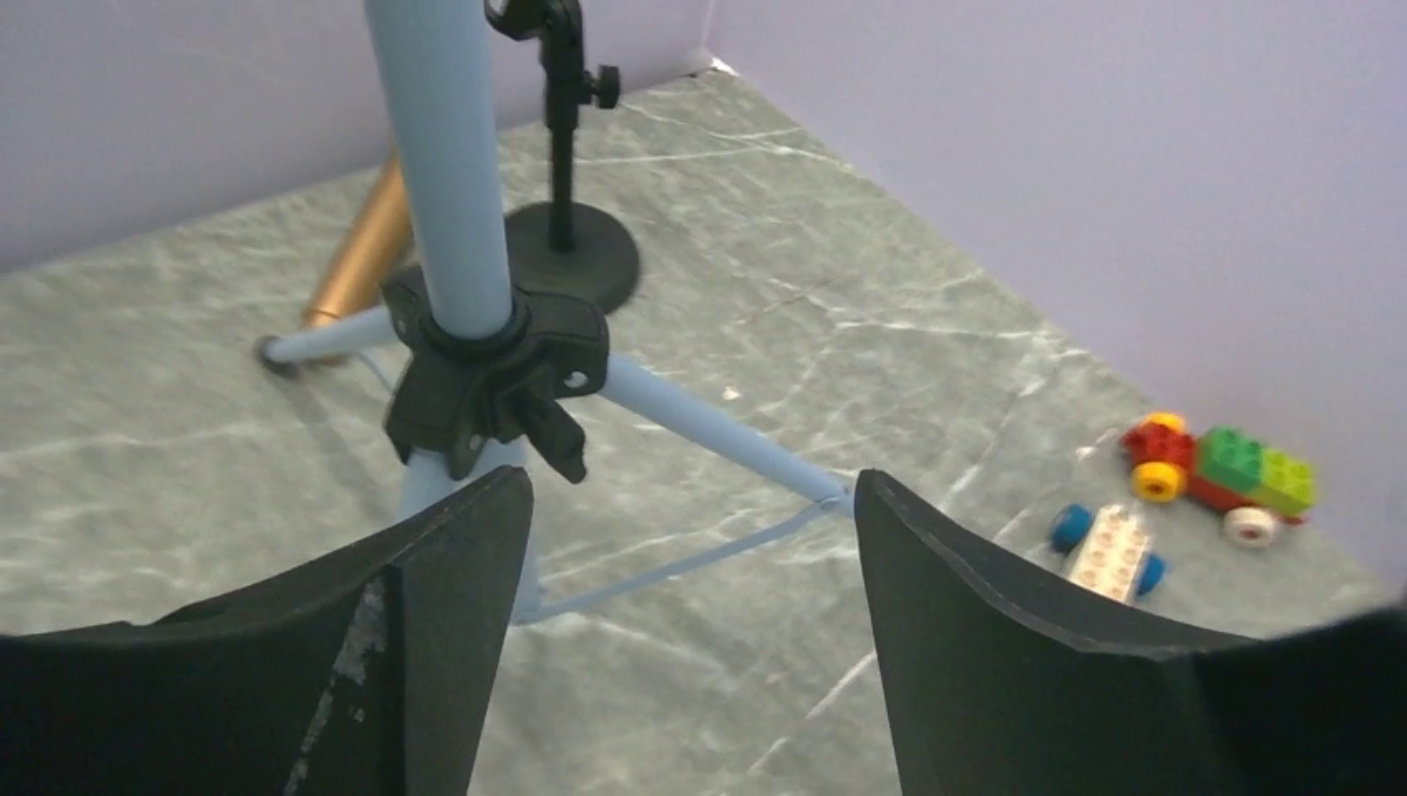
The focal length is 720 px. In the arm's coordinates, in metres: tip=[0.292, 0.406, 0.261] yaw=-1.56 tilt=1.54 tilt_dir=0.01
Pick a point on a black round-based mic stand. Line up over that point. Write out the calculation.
Black round-based mic stand: at (573, 252)
Going straight down, the gripper lands at: (668, 753)
Gap right in the image ≈ -0.083 m
Gap up in the image ≈ 0.319 m
Image right, in the arm's axes = (cos(yaw), sin(yaw)) = (cos(-1.56), sin(-1.56)) = (0.011, -1.000)
Image up, in the arm's axes = (-sin(yaw), cos(yaw)) = (1.000, 0.011)
Move = gap right × image right + gap up × image up = -0.083 × (0.011, -1.000) + 0.319 × (1.000, 0.011) = (0.318, 0.087) m
Goal = tip + move = (0.292, 0.406) + (0.318, 0.087) = (0.610, 0.493) m
Length of the move = √(0.318² + 0.087²) = 0.330 m
Lined up already (within 0.02 m)? 0.330 ≥ 0.02, so no
